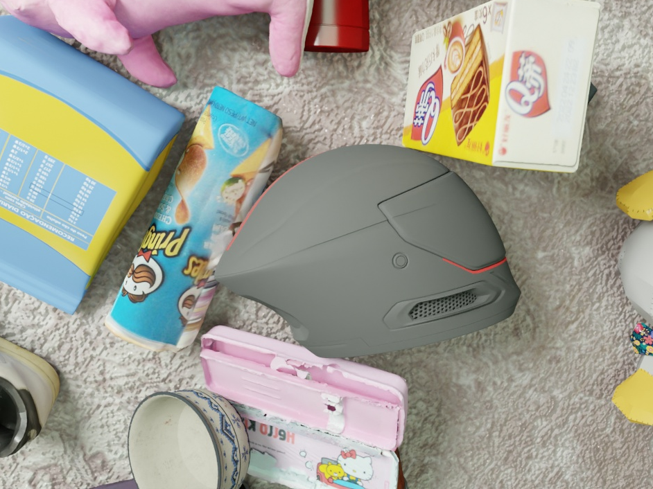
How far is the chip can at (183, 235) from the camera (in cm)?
55.9
